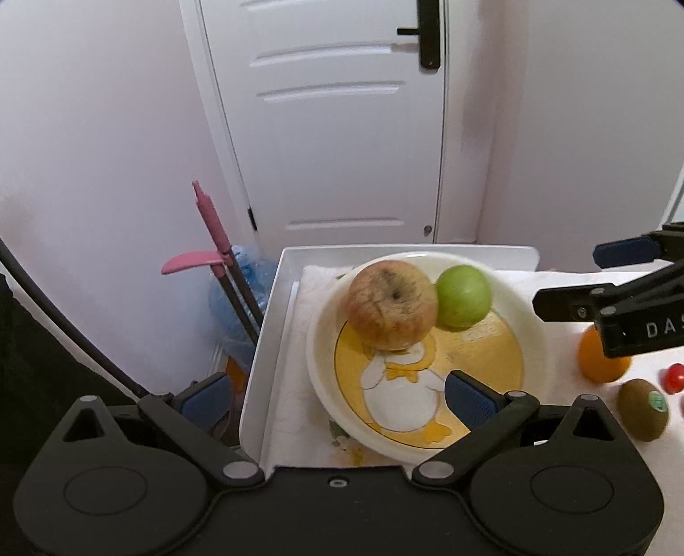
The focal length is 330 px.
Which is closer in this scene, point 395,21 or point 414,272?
point 414,272

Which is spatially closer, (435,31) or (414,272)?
(414,272)

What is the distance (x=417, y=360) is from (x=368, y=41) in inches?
38.66

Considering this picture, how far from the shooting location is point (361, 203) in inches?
50.00

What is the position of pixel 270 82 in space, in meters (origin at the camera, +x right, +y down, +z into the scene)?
(-0.229, -0.646, 0.933)

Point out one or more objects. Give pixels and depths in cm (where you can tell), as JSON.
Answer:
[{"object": "kiwi", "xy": [644, 409]}, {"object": "white cloth", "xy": [294, 392], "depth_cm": 24.4}, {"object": "white tray", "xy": [272, 329], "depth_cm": 26.5}]

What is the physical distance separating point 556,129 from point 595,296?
2.433ft

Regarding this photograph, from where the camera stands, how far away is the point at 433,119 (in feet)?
3.29

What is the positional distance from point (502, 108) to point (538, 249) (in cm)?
49.7

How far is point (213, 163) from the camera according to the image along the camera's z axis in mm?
1086

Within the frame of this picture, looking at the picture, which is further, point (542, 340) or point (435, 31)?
point (435, 31)

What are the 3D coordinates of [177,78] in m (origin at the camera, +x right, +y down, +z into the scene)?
(-0.495, -0.619, 0.786)

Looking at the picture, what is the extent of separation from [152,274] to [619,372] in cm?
91.6

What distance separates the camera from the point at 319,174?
1.19 meters

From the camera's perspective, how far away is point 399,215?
4.276 feet

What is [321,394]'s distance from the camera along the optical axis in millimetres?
213

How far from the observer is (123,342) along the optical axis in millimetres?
617

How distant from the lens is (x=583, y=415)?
6.8 cm
